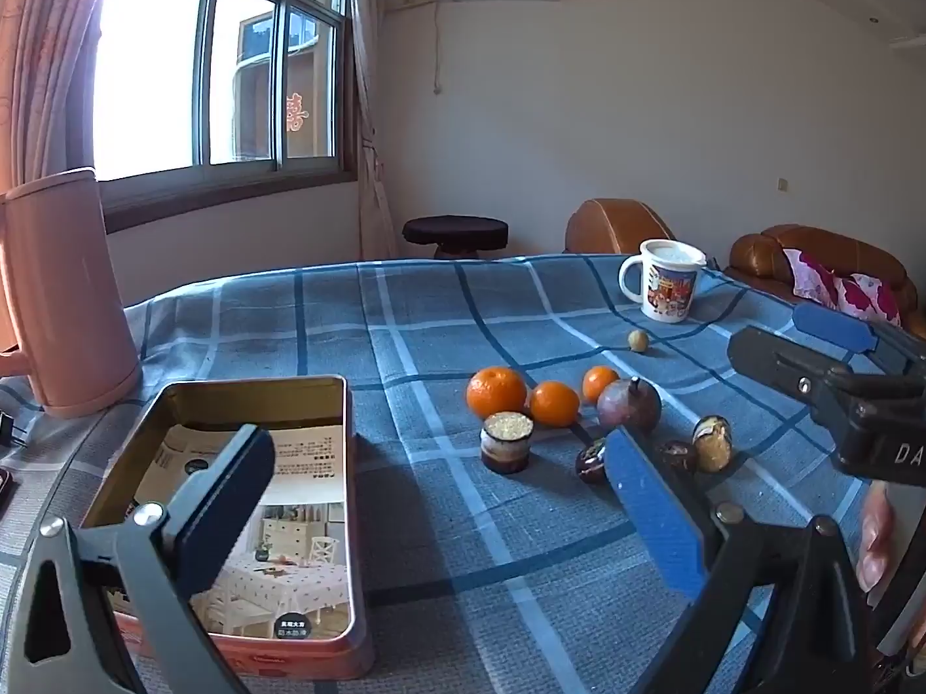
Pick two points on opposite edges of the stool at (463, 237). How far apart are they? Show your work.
Actual size: about 58.1 cm
Endpoints: (403, 237), (507, 237)
Apparent size = 507 - 403 = 104 px
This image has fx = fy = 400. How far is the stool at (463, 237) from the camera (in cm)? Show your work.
Distance = focal length * actual size / apparent size = 400 * 58.1 / 104 = 223.5 cm
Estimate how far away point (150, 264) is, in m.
1.031
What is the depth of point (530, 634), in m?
0.140
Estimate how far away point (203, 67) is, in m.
1.113
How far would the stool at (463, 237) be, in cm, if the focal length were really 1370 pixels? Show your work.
Distance = focal length * actual size / apparent size = 1370 * 58.1 / 104 = 765.4 cm
